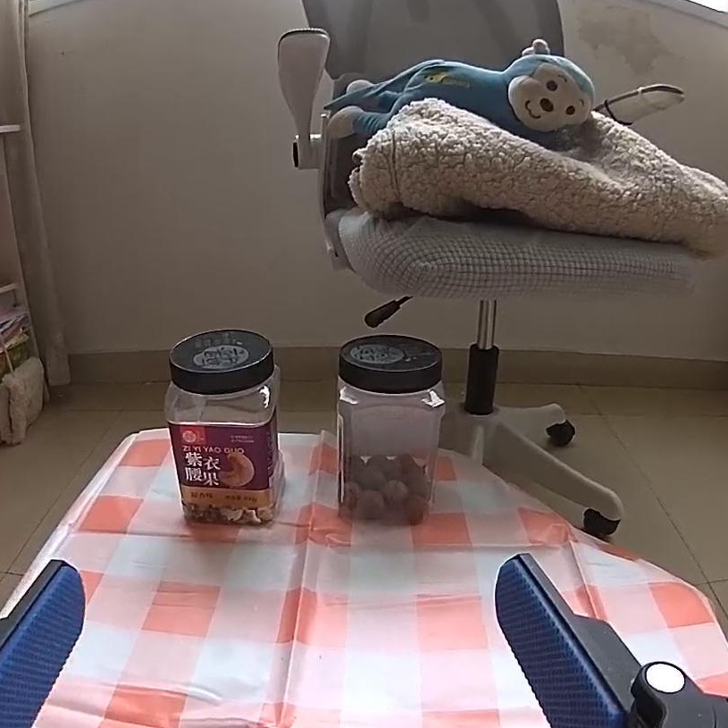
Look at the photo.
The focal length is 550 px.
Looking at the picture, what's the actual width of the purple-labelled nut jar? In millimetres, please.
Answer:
Probably around 97 mm.
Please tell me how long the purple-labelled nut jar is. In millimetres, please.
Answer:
184 mm or so.
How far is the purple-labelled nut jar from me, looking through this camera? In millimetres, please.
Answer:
The camera is 482 mm from the purple-labelled nut jar.
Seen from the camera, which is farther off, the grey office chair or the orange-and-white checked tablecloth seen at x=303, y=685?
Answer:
The grey office chair is the more distant one.
